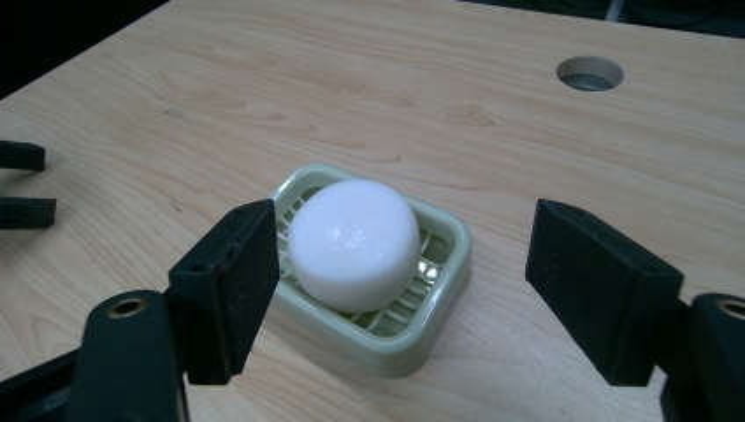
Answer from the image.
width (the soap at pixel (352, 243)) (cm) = 6.6
